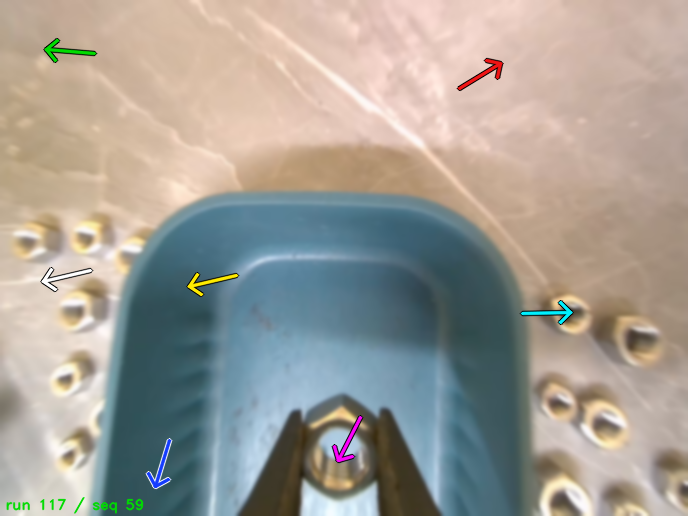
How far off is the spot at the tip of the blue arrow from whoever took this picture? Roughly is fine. 14 cm
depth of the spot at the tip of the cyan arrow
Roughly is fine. 17 cm
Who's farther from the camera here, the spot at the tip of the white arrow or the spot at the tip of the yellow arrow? the spot at the tip of the white arrow
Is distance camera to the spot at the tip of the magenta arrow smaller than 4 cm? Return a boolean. false
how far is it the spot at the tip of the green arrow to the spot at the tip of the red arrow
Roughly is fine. 34 cm
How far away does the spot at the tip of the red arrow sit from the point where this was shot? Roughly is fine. 19 cm
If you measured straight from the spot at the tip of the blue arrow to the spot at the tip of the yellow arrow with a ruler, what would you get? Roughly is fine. 9 cm
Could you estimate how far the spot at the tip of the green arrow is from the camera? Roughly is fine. 22 cm
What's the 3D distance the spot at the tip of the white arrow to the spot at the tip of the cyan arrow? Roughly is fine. 34 cm
